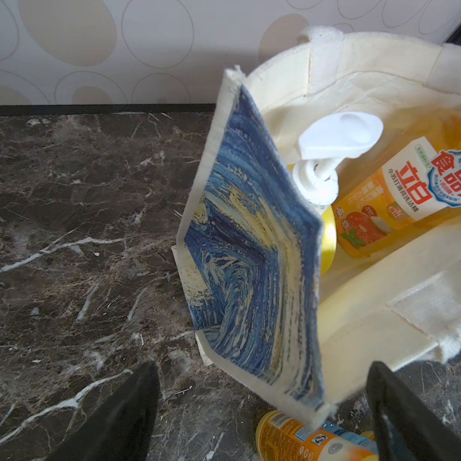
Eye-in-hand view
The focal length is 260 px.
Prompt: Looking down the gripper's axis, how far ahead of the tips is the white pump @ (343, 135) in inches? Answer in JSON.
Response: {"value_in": 2.9}

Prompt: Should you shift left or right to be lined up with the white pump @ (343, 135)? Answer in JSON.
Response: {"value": "right"}

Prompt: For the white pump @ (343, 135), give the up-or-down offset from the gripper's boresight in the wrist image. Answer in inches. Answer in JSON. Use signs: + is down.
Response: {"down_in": -2.7}

